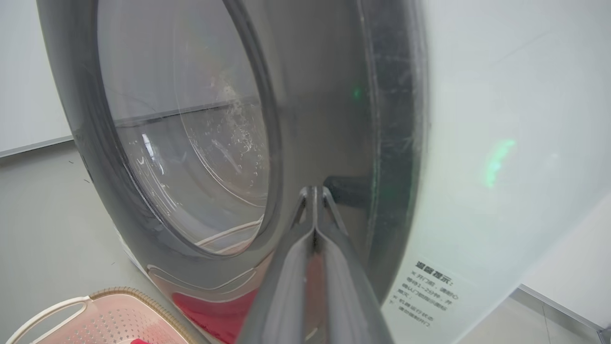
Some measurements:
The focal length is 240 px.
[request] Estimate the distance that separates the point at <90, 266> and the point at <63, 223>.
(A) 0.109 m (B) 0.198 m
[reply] (B)
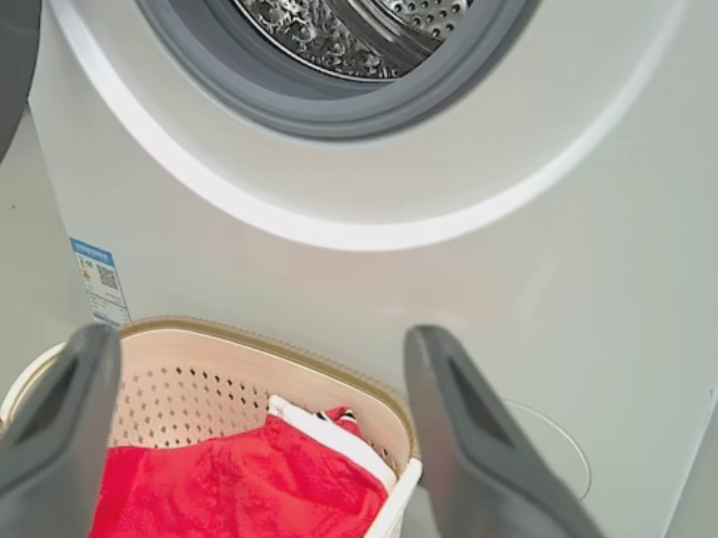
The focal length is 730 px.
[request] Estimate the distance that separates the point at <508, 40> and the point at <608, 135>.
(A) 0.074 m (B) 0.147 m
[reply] (A)
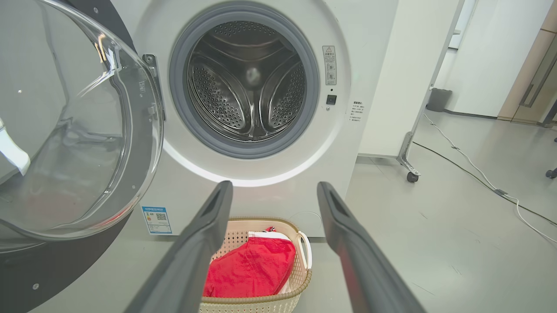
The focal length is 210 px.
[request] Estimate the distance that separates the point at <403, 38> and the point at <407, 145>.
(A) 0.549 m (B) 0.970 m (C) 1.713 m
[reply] (A)
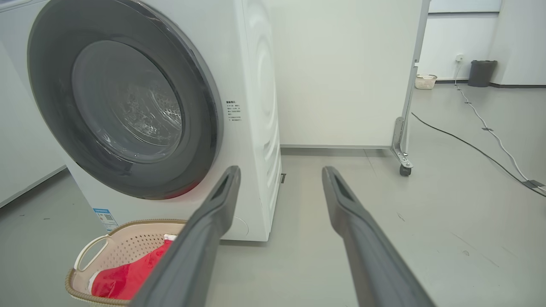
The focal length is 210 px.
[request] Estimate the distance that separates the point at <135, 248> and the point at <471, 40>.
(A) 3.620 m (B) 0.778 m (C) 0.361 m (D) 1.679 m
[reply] (A)
